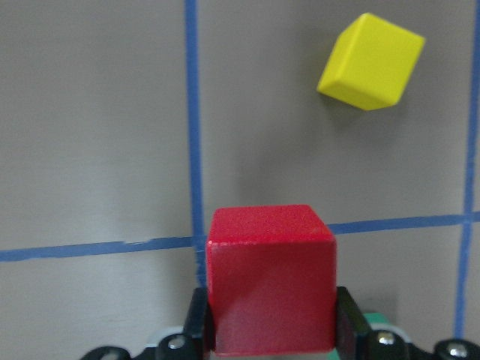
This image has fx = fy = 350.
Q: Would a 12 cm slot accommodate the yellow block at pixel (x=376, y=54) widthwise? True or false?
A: true
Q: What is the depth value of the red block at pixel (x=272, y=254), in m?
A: 0.134
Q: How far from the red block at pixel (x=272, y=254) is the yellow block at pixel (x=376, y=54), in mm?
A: 178
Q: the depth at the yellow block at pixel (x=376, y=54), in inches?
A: 9.5
